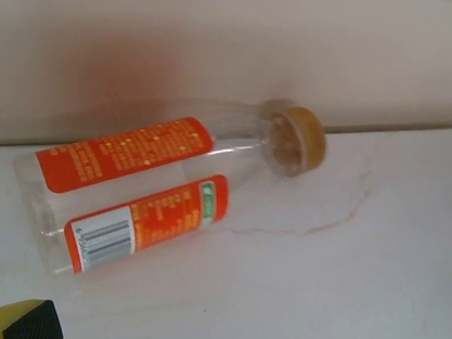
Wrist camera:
the bottle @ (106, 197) camera range - 17.8cm
lateral correction for the bottle - left
